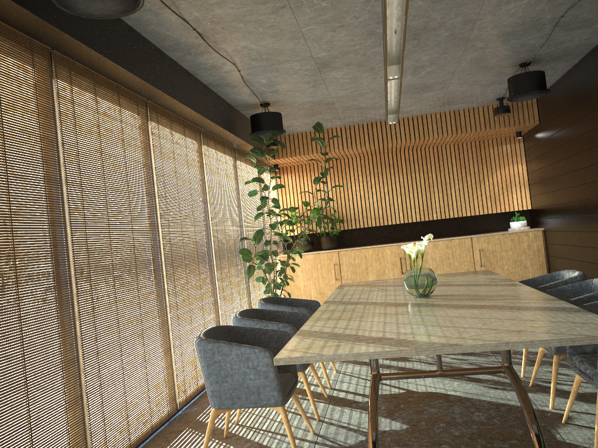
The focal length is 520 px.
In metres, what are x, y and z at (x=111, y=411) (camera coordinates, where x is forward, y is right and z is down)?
(3.87, -1.40, 1.40)

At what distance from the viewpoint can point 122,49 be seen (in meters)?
4.18

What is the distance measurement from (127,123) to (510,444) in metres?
3.98

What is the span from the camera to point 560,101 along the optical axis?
768 centimetres

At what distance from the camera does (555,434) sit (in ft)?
11.9

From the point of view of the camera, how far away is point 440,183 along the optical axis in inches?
401

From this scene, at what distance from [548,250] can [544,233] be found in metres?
0.33

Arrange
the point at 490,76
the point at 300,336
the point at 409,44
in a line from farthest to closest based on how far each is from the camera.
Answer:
1. the point at 490,76
2. the point at 409,44
3. the point at 300,336

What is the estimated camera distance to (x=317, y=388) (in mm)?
5343

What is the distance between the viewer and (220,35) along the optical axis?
4772mm

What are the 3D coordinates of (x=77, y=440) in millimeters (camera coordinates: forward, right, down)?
(3457, -1476, 1444)

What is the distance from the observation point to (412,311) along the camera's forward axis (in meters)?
3.85

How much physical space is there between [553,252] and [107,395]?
770cm

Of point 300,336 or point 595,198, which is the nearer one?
point 300,336

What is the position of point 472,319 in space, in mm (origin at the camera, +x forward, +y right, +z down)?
(3279, 1096, 605)

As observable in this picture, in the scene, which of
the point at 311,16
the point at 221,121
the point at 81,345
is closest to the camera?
the point at 81,345

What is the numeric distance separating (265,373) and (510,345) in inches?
65.3

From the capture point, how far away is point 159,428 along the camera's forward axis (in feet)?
15.2

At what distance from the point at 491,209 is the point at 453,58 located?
15.0 ft

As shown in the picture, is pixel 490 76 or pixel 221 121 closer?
pixel 221 121

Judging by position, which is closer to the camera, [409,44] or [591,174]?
[409,44]

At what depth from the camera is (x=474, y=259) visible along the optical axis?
9480 millimetres

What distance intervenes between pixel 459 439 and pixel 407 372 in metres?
0.79
